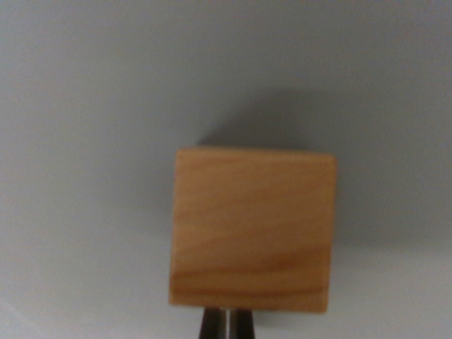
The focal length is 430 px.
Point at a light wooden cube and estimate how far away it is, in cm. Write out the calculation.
Position in the image: (253, 215)
Edges: (249, 308), (256, 149)
Size in pixels = √((256 − 249)² + (308 − 149)²) = 159 px
Real size ≈ 4.4 cm
Distance = focal length × real size / size in pixels = 430 × 4.4 / 159 = 11.9 cm
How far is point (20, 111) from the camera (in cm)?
15.9
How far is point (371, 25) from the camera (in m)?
0.15
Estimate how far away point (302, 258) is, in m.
0.12
